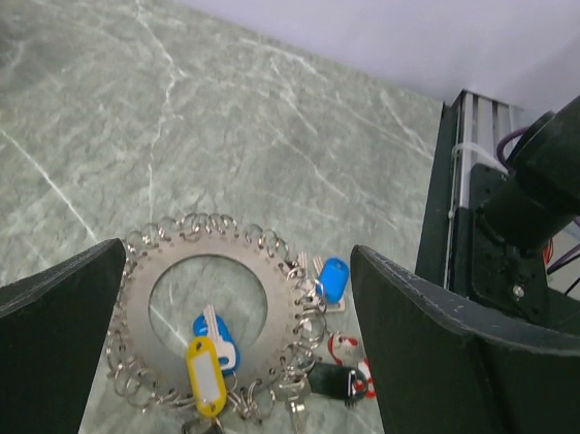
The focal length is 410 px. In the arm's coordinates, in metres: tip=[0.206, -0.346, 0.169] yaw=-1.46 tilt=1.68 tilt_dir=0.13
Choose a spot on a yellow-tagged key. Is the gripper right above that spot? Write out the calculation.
Yellow-tagged key: at (207, 382)
Where the gripper would land: (204, 393)
Error right in the picture ~ 0.001 m
Error up in the picture ~ 0.006 m
Picture right, in the arm's axes = (cos(yaw), sin(yaw)) = (cos(-1.46), sin(-1.46)) = (0.111, -0.994)
Picture up, in the arm's axes = (-sin(yaw), cos(yaw)) = (0.994, 0.111)
Move = error right * picture right + error up * picture up = 0.001 * (0.111, -0.994) + 0.006 * (0.994, 0.111) = (0.006, 0.000) m
Goal = tip + move = (0.206, -0.346) + (0.006, 0.000) = (0.212, -0.346) m
Length of the move = sqrt(0.006**2 + 0.000**2) = 0.006 m
Lined up (within 0.02 m)? 0.006 < 0.02, so yes
